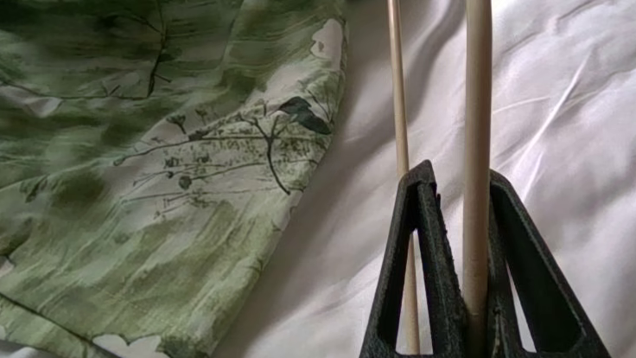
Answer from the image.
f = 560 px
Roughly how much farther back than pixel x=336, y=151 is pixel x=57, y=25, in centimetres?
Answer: ~7.9 centimeters
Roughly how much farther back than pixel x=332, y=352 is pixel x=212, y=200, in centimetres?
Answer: ~4.3 centimeters
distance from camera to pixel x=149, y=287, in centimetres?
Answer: ~29.8 centimeters
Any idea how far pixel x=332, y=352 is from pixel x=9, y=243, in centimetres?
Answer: ~18.7 centimeters
